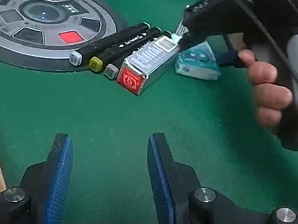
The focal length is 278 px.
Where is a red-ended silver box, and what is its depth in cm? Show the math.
Pixel: (144, 65)
Opposite edges: (136, 51), (159, 75)
Size in pixels = sqrt((159 - 136)^2 + (75 - 51)^2) = 33 px
True size ≈ 3.2 cm
Depth = focal length * true size / size in pixels = 278 * 3.2 / 33 = 27.0 cm
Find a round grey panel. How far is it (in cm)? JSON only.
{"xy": [43, 22], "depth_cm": 31.6}
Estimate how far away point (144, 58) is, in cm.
27.2
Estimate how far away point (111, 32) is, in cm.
34.0
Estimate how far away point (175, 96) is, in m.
0.280
